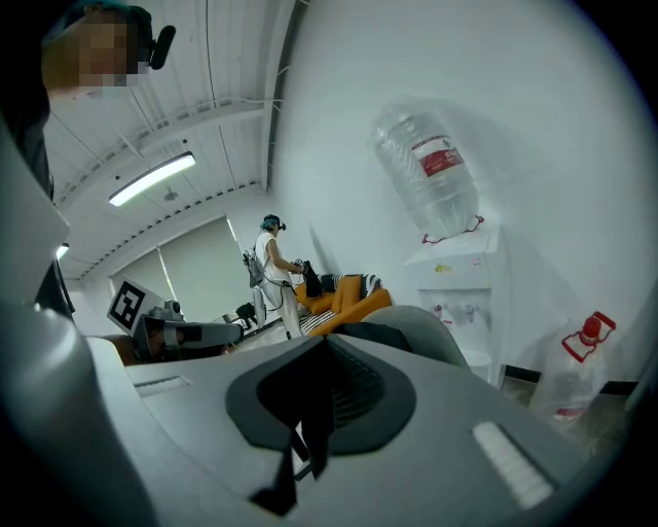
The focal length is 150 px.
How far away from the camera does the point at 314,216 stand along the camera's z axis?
1.825 m

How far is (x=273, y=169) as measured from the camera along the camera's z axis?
8.348 feet

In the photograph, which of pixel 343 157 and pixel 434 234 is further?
pixel 343 157

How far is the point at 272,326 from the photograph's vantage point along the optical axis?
10.464 feet

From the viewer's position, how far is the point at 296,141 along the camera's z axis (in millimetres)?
1506

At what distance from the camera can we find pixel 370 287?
3.992 ft

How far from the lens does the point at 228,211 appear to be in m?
3.129

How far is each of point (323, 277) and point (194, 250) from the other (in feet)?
10.097

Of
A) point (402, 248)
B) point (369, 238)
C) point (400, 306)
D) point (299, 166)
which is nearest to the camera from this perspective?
point (400, 306)

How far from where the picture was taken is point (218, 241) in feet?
10.214

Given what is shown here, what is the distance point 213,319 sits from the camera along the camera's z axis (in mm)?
2956

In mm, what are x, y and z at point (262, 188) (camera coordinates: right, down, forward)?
(-1553, -1718, 3402)

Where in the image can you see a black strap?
(298, 453)

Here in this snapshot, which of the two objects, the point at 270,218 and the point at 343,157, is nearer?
the point at 343,157

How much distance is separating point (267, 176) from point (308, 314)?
9.671 ft

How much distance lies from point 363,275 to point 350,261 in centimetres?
20.5

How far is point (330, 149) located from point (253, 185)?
300.5cm

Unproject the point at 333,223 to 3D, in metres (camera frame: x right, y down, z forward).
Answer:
(0.060, -0.357, 1.496)
